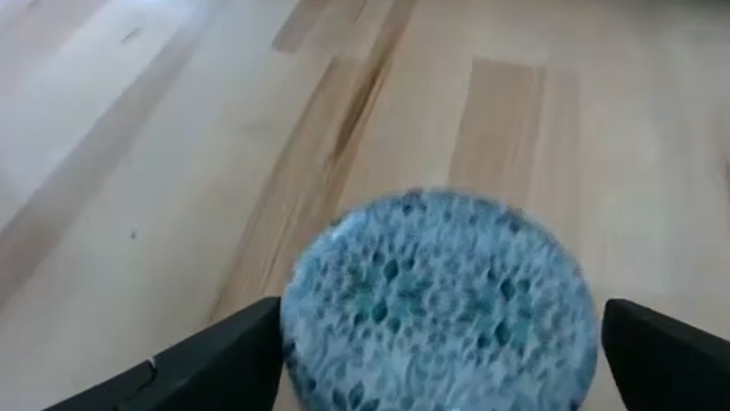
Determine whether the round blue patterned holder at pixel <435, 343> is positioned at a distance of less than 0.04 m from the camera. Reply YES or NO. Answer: NO
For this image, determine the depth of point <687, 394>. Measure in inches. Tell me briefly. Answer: Looking through the camera, point <687, 394> is about 3.0 in away.
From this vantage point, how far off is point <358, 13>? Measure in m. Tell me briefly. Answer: The distance between the lens and point <358, 13> is 0.252 m.
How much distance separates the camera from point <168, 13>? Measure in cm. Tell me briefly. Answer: Point <168, 13> lies at roughly 25.7 cm from the camera.
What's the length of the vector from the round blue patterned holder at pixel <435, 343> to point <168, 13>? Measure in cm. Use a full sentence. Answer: The estimated distance from point <168, 13> to the round blue patterned holder at pixel <435, 343> is 23.2 cm.
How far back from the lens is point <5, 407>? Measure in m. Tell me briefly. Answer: Looking through the camera, point <5, 407> is about 0.131 m away.
